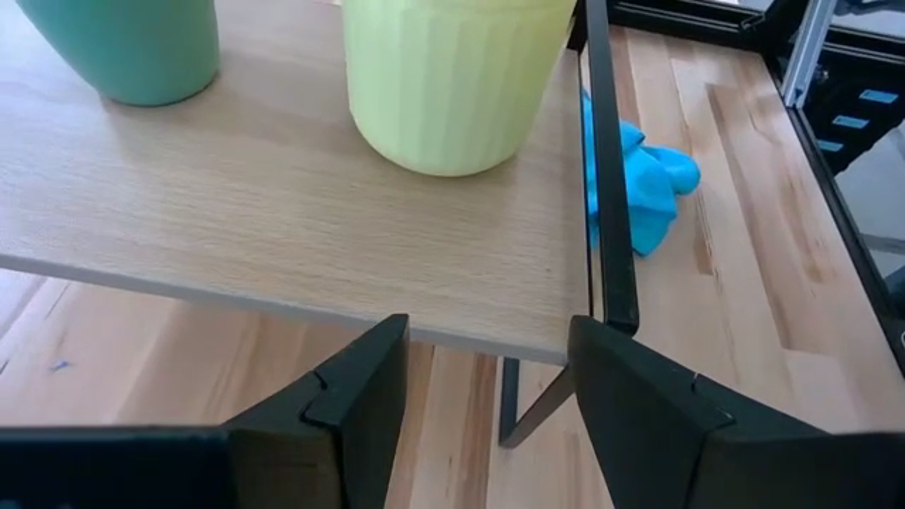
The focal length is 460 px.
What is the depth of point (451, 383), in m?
0.302
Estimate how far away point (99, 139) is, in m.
0.192
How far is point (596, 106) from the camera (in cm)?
19.1
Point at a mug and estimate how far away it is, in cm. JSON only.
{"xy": [446, 77], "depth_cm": 15.5}
